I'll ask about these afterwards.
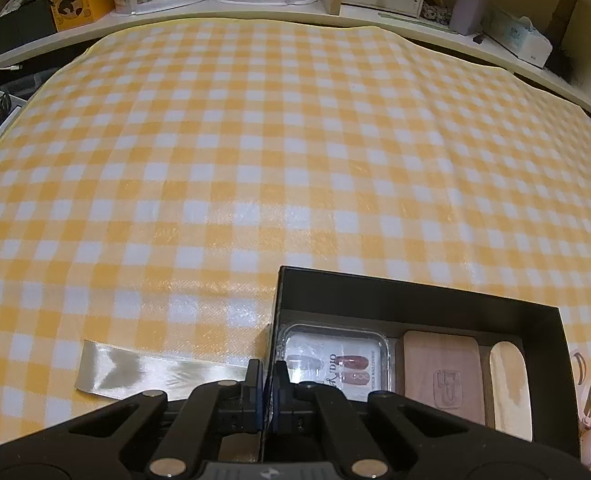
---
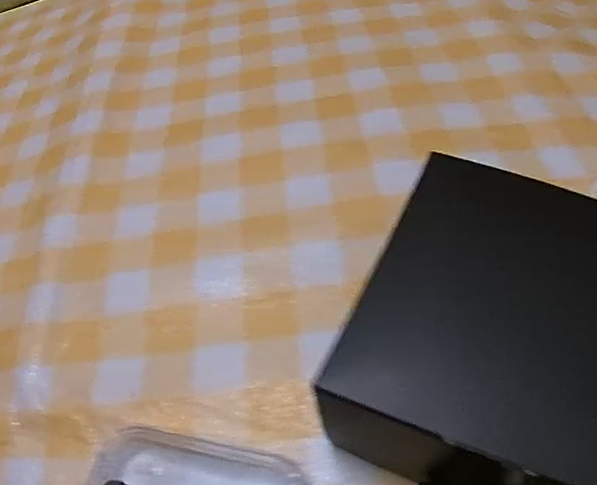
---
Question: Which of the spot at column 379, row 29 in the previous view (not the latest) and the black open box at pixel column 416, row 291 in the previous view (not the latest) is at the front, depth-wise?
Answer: black open box at pixel column 416, row 291 in the previous view (not the latest)

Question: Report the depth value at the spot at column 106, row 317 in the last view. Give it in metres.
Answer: 0.204

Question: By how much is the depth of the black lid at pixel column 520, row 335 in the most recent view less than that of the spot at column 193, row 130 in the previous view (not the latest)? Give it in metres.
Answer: 0.179

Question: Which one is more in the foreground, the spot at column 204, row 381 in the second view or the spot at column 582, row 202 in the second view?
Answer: spot at column 582, row 202 in the second view

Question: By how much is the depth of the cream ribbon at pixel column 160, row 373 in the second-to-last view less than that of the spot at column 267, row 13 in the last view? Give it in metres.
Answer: 0.160

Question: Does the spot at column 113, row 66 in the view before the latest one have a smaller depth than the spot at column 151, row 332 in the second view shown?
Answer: no

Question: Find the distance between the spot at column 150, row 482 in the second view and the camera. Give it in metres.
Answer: 0.158

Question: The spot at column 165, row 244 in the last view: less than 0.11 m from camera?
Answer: no

